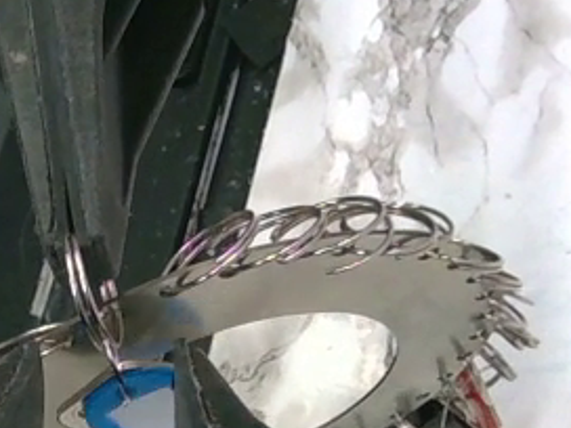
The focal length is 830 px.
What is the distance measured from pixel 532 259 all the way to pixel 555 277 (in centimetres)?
1.1

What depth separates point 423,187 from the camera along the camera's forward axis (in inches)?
14.45

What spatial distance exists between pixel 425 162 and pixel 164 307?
0.761 feet

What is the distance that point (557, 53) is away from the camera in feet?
1.236

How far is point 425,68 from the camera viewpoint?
393mm

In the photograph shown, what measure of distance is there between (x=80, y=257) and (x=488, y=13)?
30.3 centimetres

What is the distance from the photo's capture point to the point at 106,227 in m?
0.136

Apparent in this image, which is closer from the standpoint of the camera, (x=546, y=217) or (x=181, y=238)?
(x=546, y=217)

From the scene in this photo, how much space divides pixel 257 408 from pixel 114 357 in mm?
201

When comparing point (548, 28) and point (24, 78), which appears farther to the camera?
point (548, 28)

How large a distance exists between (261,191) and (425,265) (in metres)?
0.214

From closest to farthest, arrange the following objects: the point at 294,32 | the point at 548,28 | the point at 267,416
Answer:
the point at 267,416
the point at 548,28
the point at 294,32

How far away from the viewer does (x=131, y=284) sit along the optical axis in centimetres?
39.1

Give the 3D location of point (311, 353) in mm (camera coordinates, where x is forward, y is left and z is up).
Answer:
(348, -10, -58)

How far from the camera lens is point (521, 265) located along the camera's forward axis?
0.340 m

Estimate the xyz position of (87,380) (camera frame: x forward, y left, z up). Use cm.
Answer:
(15.8, 3.9, -3.3)

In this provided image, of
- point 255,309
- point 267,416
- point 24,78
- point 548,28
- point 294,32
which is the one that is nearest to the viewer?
point 24,78

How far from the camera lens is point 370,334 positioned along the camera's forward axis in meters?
0.343

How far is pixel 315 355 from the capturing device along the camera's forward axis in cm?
34.7

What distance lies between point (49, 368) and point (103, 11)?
2.67 inches

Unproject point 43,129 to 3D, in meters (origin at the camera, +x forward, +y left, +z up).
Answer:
(0.132, 0.040, 0.014)

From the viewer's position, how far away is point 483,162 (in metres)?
0.364
